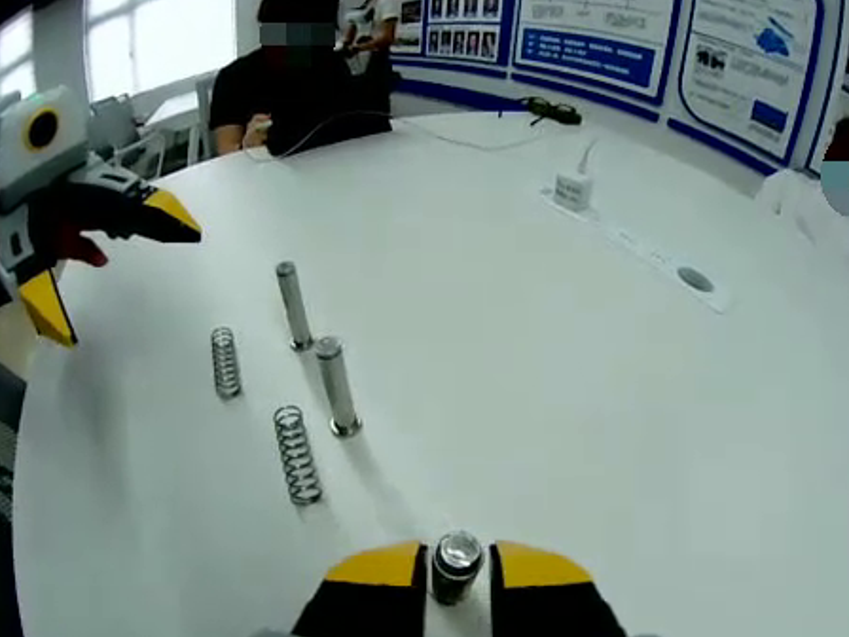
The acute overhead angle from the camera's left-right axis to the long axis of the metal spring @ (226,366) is 63 deg.
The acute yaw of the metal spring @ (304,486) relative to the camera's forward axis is 23 deg.
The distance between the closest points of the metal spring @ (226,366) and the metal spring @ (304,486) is 31mm.
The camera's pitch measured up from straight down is 50 deg.
